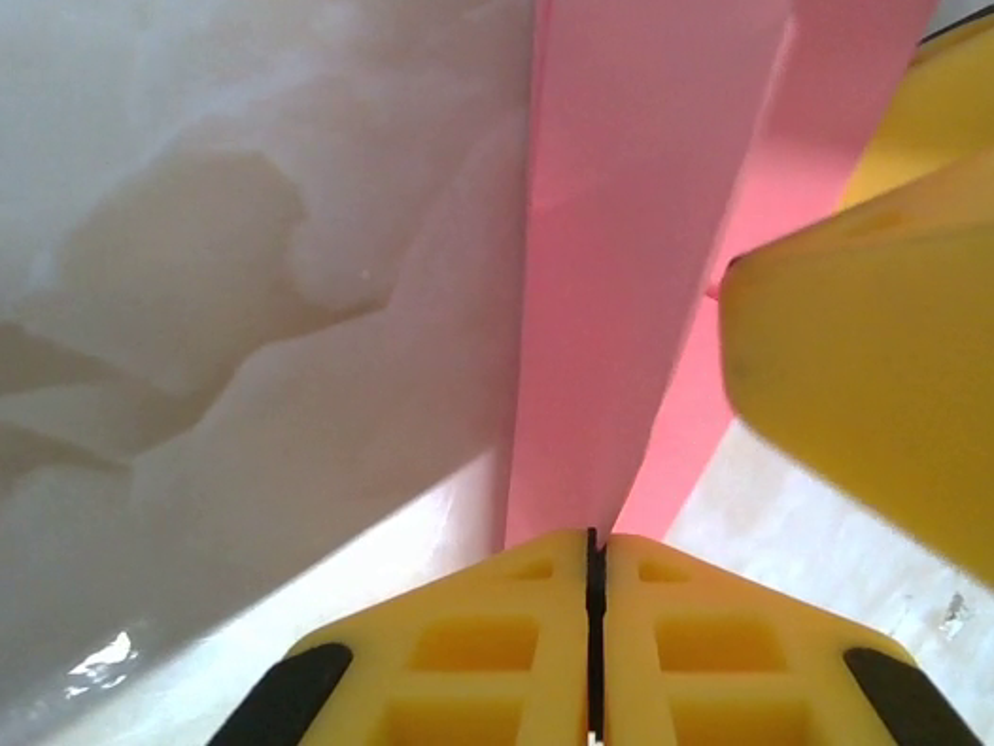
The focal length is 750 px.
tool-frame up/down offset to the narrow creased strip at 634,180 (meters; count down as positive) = -0.05
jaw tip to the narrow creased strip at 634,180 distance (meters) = 0.05
